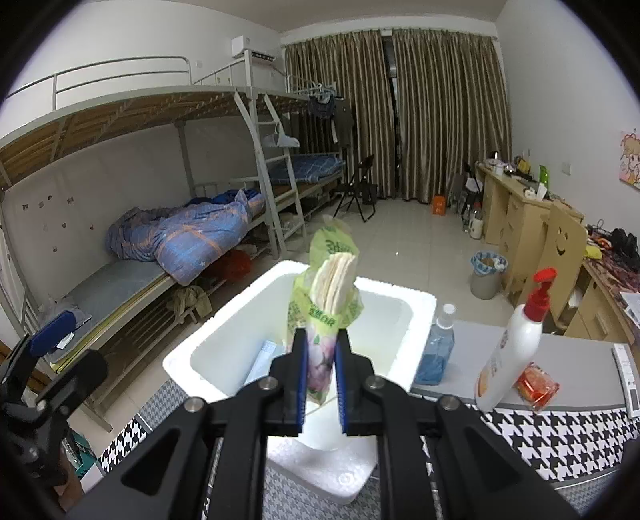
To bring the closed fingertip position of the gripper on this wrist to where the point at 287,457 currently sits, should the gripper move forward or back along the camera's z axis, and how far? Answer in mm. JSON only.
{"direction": "back", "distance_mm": 27}

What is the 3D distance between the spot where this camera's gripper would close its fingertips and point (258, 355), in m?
0.140

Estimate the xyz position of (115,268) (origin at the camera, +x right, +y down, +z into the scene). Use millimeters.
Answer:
(-1510, -28, 1332)

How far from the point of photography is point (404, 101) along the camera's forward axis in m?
2.680

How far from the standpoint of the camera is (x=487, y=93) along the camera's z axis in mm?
2071

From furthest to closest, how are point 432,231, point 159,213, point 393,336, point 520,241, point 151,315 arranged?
point 432,231
point 159,213
point 151,315
point 520,241
point 393,336

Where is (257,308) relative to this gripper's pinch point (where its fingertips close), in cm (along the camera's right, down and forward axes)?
(-6.3, -0.1, 10.6)

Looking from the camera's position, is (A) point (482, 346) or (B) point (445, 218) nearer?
(A) point (482, 346)

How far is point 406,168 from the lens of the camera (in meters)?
3.199

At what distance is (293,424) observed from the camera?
6.4 cm

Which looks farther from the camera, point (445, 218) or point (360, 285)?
point (445, 218)

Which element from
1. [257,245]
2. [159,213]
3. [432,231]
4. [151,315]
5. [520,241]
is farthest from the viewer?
[432,231]

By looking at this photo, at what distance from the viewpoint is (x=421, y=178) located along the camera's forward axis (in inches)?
124.20

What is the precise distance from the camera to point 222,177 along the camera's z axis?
258.2 centimetres

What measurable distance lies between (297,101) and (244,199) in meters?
1.648

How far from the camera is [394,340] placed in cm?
22.6

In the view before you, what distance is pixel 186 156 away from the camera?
2.046 meters

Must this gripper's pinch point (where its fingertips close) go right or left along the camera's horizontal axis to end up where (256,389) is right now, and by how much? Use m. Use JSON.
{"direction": "left", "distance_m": 0.023}

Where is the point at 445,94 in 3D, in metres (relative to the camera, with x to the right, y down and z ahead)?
(1.716, -2.444, 2.380)

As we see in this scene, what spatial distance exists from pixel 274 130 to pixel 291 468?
2090 mm

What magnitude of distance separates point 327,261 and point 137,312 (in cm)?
133.8

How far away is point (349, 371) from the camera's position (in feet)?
0.286

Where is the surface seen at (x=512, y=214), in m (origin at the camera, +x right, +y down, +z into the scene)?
(1.427, -0.432, 1.372)

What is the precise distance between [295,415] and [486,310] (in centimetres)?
175.8

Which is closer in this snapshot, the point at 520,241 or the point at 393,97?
the point at 520,241

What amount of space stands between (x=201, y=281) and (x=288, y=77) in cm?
339.7

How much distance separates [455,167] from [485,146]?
0.589m
